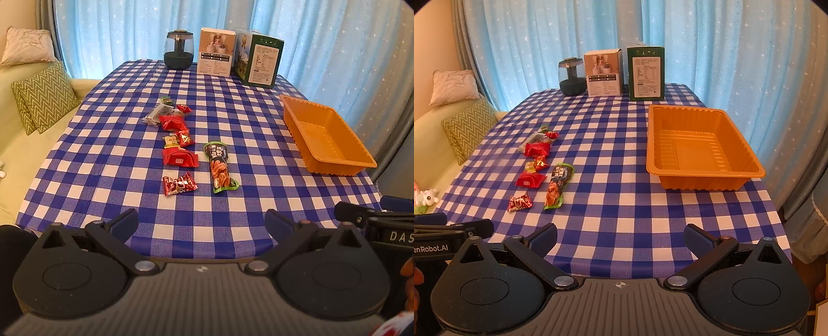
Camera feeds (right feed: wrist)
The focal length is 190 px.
Which is the more faraway one, the blue checked tablecloth located at [621, 160] or the spot at pixel [622, 58]? Answer in a sentence. Answer: I'd go with the spot at pixel [622, 58].
Which is the more distant of the orange tray located at [701, 146] and the spot at pixel [695, 267]? Answer in a sentence. Answer: That would be the orange tray located at [701, 146].
How much distance lies between the blue checked tablecloth located at [621, 160] and the orange tray located at [701, 146], point to point? No need to be exact. Tell me briefly. Answer: 20 cm
Tell me the distance between the camera and the spot at pixel [697, 246]. No need to be exact. Tell me briefly. Answer: 10 cm.
Checking: how far is the spot at pixel [742, 48] from my camera right now? No need to be exact. Answer in a sentence. Answer: That's 62 cm.
Which is closer to where the photo was taken from, the spot at pixel [517, 191] or the spot at pixel [473, 140]? Answer in a sentence. Answer: The spot at pixel [517, 191] is nearer the lens.
Estimate the real-world distance between the spot at pixel [605, 182] and the spot at pixel [697, 246]. No need to be exact. Tell me briefly. Answer: Around 29 cm.
